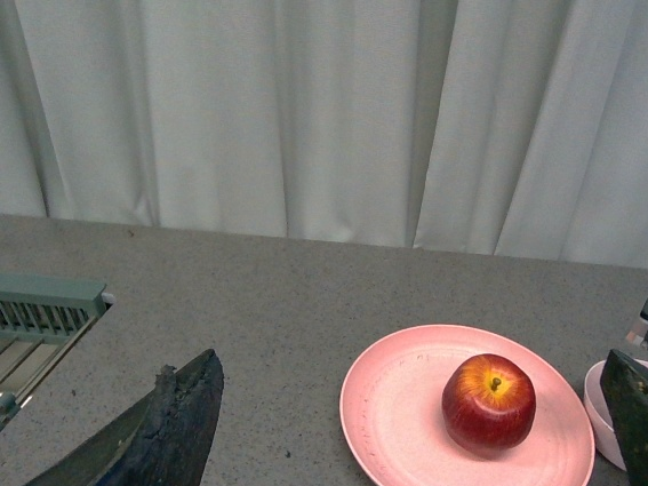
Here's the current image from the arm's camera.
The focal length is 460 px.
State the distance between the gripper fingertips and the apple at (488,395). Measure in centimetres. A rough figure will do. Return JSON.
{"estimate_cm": 29}
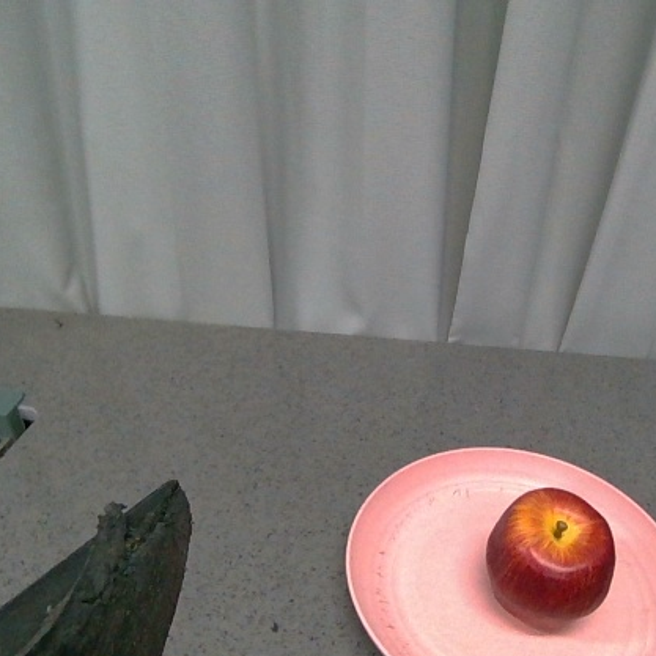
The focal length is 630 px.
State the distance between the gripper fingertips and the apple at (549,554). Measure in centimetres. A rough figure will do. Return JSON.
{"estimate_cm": 29}
